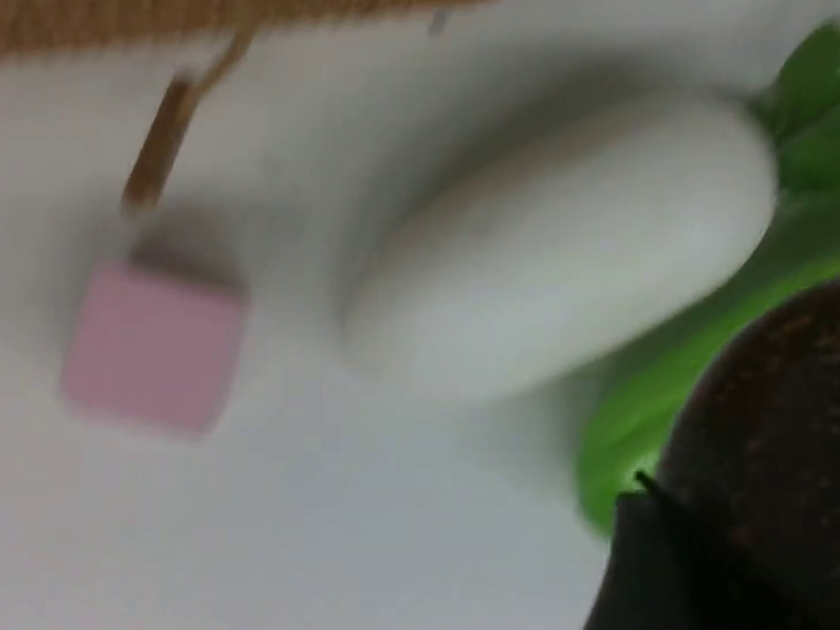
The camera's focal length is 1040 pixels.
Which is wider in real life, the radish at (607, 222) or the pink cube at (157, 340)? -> The radish.
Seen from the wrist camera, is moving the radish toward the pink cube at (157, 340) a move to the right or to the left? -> Left.
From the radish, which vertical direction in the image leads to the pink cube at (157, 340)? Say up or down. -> Down.
